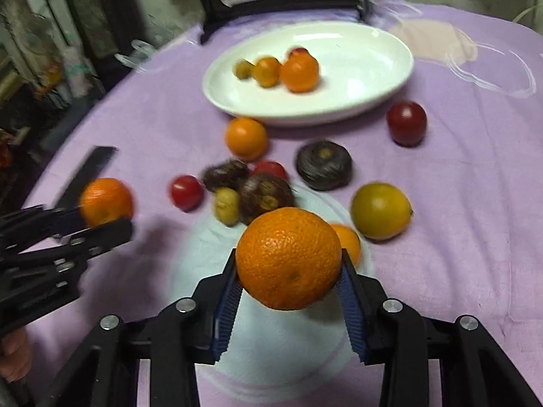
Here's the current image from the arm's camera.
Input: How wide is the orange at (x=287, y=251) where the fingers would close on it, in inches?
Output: 1.6 inches
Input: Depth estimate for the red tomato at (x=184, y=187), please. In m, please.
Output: 0.212 meters
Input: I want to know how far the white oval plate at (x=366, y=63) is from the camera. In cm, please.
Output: 30.7 centimeters
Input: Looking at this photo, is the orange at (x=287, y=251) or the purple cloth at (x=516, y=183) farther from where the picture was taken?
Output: the purple cloth
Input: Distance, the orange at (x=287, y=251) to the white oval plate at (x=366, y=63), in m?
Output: 0.301 meters
